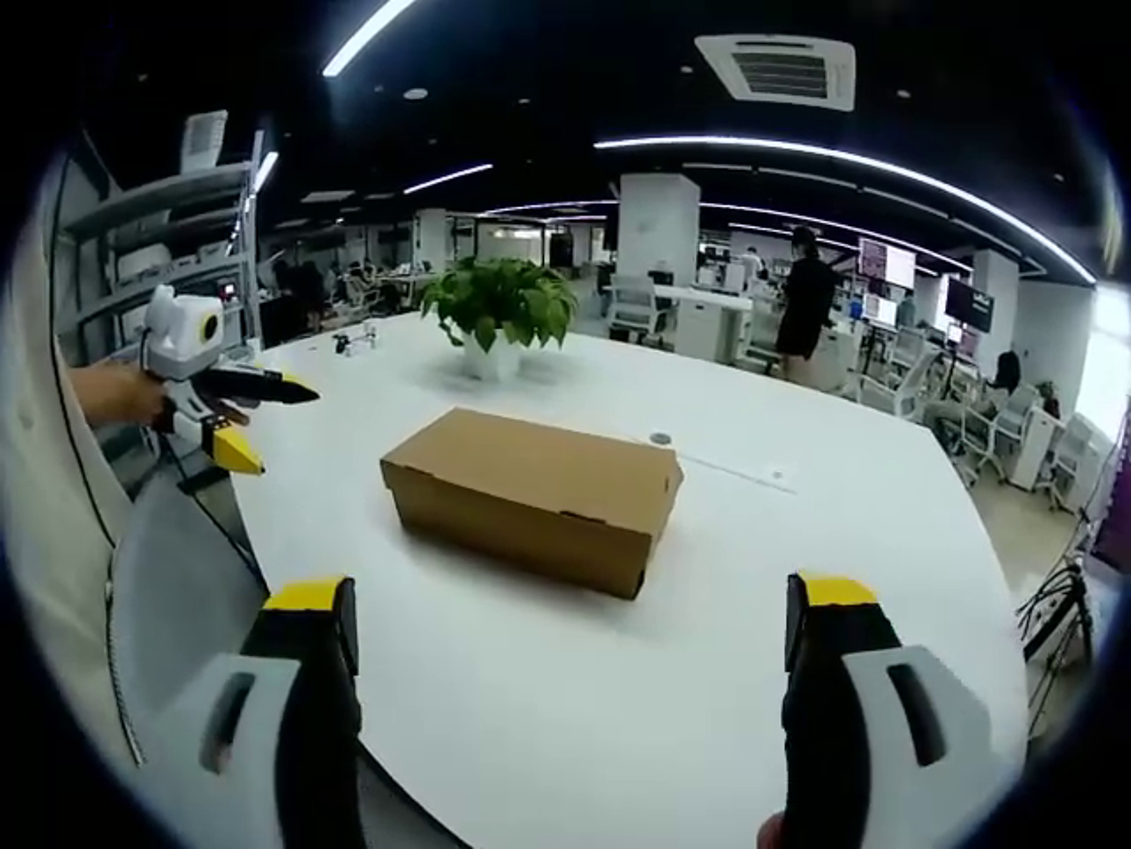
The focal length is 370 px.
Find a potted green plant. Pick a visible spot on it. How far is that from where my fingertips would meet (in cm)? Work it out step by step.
Where the fingertips would meet: at (597, 569), depth ≈ 12.8 cm
Potted green plant: at (497, 305), depth ≈ 76.8 cm
Forward = object depth − fingertip depth = 76.8 − 12.8 = 64.0 cm
Right of the fingertips ≈ -15.9 cm
Down from the fingertips ≈ -29.8 cm
Total distance = √(forward² + right² + down²) = √(64.0² + (-15.9)² + (-29.8)²) = 72.4 cm
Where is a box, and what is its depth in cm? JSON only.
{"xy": [568, 504], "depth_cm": 32.2}
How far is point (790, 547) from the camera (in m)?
0.377
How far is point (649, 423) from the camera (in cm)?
68.8
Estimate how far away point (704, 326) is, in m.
3.015
